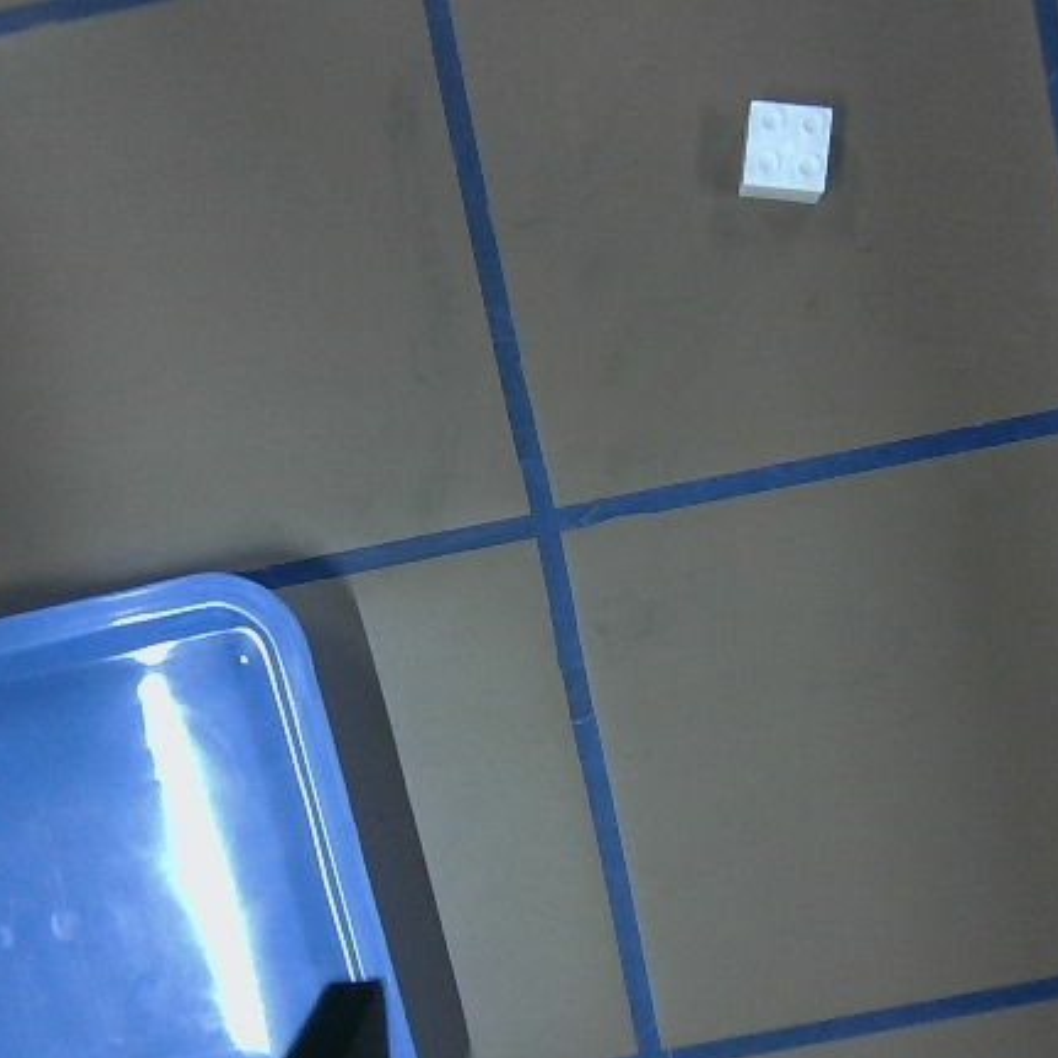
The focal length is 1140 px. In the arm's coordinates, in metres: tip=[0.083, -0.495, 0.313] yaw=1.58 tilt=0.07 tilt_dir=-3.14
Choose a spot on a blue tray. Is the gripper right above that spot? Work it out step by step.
Blue tray: at (111, 892)
Going straight down, the gripper lands at: (675, 696)
Gap right in the image ≈ -0.241 m
Gap up in the image ≈ -0.079 m
Image right, in the arm's axes = (cos(yaw), sin(yaw)) = (cos(1.58), sin(1.58)) = (-0.009, 1.000)
Image up, in the arm's axes = (-sin(yaw), cos(yaw)) = (-1.000, -0.009)
Move = gap right * image right + gap up * image up = -0.241 * (-0.009, 1.000) + (-0.079) * (-1.000, -0.009) = (0.081, -0.240) m
Target = tip + move = (0.083, -0.495) + (0.081, -0.240) = (0.164, -0.735) m
Distance to move = sqrt(0.081^2 + (-0.240)^2) = 0.253 m
Lined up (within 0.02 m)? 0.253 >= 0.02, so no
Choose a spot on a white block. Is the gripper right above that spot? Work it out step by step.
White block: at (789, 133)
Going straight down, the gripper lands at: (675, 696)
Gap right in the image ≈ 0.047 m
Gap up in the image ≈ 0.219 m
Image right, in the arm's axes = (cos(yaw), sin(yaw)) = (cos(1.58), sin(1.58)) = (-0.009, 1.000)
Image up, in the arm's axes = (-sin(yaw), cos(yaw)) = (-1.000, -0.009)
Move = gap right * image right + gap up * image up = 0.047 * (-0.009, 1.000) + 0.219 * (-1.000, -0.009) = (-0.219, 0.045) m
Target = tip + move = (0.083, -0.495) + (-0.219, 0.045) = (-0.136, -0.450) m
Distance to move = sqrt((-0.219)^2 + 0.045^2) = 0.224 m
Lined up (within 0.02 m)? 0.224 >= 0.02, so no
